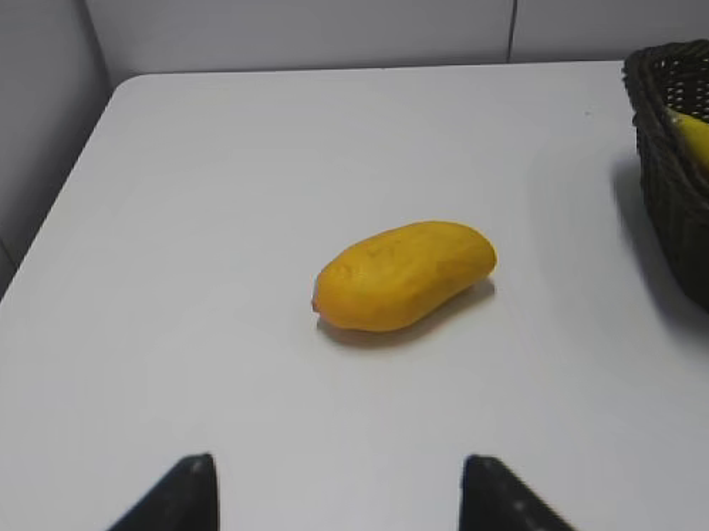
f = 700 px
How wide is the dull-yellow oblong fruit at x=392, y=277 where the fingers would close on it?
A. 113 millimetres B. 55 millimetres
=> B. 55 millimetres
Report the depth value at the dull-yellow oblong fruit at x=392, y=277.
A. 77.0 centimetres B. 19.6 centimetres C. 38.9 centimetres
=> C. 38.9 centimetres
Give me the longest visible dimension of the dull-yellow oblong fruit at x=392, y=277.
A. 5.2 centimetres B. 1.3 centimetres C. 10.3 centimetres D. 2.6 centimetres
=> C. 10.3 centimetres
